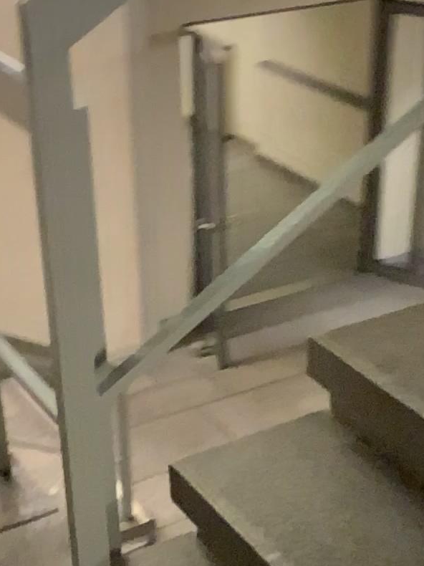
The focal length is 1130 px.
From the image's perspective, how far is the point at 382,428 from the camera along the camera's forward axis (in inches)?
73.2

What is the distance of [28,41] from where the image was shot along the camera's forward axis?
1.53m

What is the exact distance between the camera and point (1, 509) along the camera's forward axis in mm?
2335

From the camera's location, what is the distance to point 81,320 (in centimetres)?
173

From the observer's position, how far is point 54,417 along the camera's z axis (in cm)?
180

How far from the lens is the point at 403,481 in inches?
71.8

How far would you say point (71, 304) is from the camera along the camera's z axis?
1722 millimetres

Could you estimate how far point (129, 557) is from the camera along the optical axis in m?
1.94

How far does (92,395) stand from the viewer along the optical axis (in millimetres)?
1751
